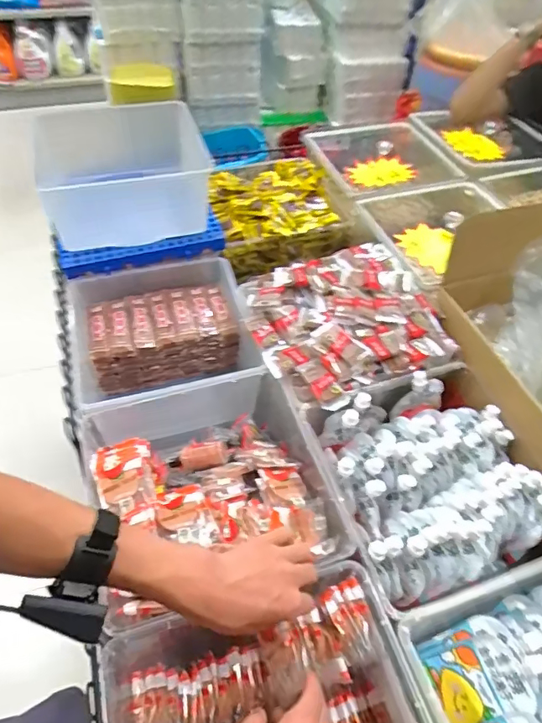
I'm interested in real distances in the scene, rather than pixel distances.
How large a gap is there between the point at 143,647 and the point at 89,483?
205 mm

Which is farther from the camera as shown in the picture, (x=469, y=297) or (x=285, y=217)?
(x=285, y=217)

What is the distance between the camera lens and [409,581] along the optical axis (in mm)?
590

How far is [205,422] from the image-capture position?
837 mm

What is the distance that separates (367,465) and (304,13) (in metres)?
2.253

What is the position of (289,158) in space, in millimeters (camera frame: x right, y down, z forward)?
(46, -492, 1185)

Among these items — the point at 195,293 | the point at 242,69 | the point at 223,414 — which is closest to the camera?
the point at 223,414

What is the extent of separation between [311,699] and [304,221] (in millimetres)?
827

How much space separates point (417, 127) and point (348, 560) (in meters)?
1.092

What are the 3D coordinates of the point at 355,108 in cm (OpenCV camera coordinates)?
(36.0, -108.0, 209.4)

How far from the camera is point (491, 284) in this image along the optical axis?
0.835 meters

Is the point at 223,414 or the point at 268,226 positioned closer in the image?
the point at 223,414

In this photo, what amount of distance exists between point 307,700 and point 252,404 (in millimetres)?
447

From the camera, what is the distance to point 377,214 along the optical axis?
1146 millimetres

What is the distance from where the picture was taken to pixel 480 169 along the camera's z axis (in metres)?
1.072

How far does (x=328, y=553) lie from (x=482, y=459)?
286 mm

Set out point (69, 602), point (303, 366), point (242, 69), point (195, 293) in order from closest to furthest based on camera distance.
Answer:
point (69, 602), point (303, 366), point (195, 293), point (242, 69)

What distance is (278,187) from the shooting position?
1.117m

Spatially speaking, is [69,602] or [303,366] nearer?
[69,602]

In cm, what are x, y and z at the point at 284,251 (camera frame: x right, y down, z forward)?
(2.7, -22.9, 102.0)

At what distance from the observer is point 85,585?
424mm

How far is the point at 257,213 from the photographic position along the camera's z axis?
39.87 inches

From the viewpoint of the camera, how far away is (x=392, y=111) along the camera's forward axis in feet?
7.263
